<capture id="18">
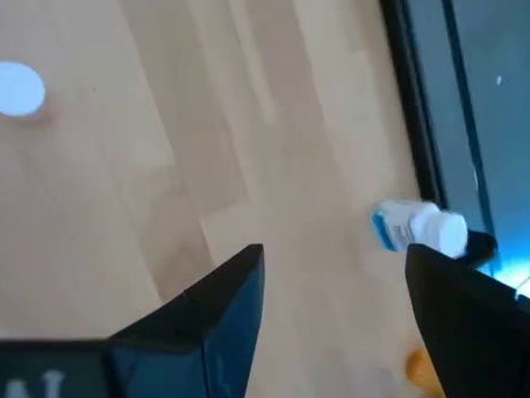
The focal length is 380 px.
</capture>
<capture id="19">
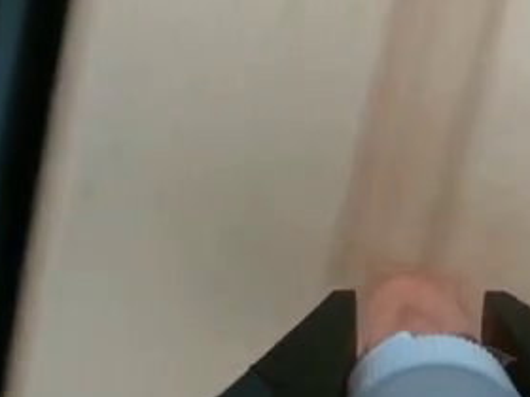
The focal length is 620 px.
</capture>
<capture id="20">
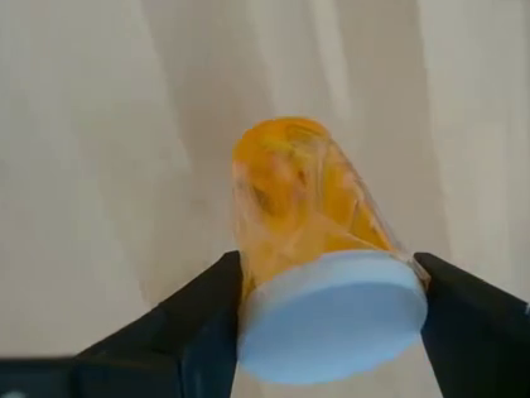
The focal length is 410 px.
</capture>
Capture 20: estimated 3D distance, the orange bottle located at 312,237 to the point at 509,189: 22.9 cm
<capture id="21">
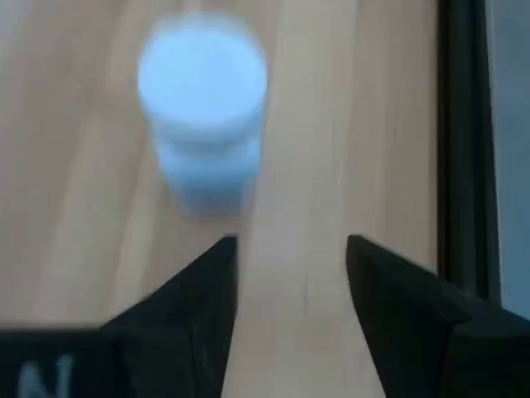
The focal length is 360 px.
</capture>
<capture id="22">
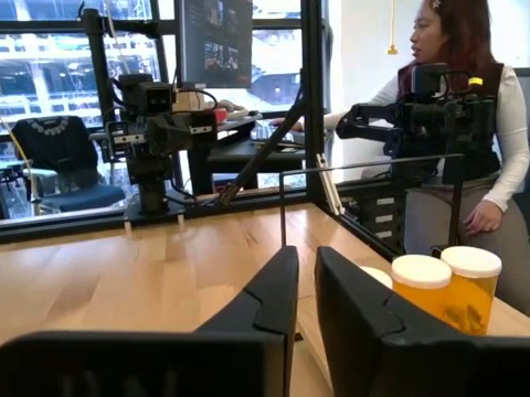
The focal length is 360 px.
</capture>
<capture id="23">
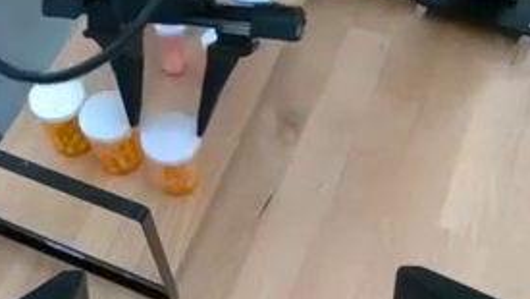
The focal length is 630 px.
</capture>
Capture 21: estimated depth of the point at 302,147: 19.7 cm
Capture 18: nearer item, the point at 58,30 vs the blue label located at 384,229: The point at 58,30
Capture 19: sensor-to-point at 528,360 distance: 7.5 cm
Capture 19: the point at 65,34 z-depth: 15.1 cm
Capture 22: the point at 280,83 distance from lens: 369.1 cm
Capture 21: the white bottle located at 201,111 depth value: 10.5 cm
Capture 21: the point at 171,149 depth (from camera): 11.1 cm
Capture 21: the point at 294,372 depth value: 16.6 cm
